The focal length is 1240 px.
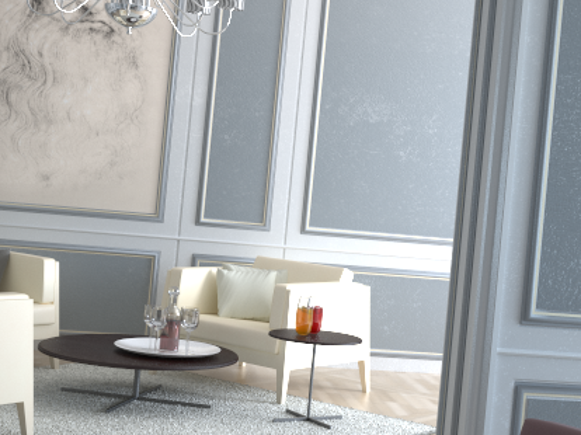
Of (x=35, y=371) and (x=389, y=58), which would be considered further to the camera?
(x=389, y=58)

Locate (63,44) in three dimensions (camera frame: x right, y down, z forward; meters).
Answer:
(-1.22, -0.94, 6.82)

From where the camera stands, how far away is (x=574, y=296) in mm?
3449

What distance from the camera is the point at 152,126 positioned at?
6898mm

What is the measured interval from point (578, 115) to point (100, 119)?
12.8 ft

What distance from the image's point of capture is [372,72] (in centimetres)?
703

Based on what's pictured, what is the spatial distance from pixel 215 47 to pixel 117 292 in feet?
4.75

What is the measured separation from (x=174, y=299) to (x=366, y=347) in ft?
3.98

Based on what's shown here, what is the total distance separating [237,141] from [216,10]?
2.40ft

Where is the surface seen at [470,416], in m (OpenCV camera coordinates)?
(0.50, 0.55, 3.44)

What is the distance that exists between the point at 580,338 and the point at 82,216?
3.95 m

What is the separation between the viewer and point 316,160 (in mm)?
7014

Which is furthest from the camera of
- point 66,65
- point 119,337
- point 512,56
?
point 66,65

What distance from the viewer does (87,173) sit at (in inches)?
270

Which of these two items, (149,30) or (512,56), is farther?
(149,30)

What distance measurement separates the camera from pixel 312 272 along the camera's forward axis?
6462 mm

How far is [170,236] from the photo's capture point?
22.8 feet

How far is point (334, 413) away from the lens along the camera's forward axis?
5732 millimetres

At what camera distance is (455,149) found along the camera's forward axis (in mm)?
7110

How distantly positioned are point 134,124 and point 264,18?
3.04 feet

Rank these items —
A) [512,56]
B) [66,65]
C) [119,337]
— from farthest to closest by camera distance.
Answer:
[66,65], [119,337], [512,56]

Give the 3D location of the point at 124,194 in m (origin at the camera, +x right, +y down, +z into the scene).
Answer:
(-0.90, -0.13, 6.90)
